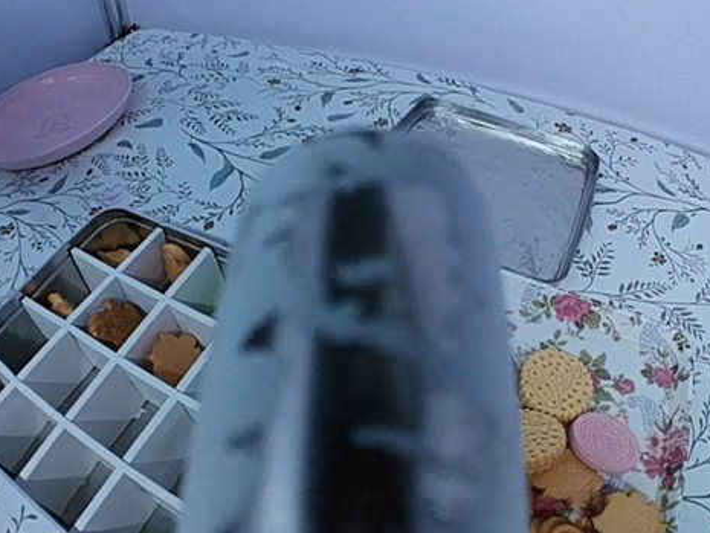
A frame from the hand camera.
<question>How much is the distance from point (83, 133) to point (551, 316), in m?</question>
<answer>Close to 0.435 m.</answer>
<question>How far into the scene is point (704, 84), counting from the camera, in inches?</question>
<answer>Approximately 17.4 in.</answer>
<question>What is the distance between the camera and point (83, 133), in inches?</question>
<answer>17.2 in.</answer>
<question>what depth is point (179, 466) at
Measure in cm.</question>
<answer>25.2 cm.</answer>
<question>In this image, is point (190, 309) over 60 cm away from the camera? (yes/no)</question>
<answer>no</answer>
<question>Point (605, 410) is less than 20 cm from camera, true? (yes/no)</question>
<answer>no</answer>
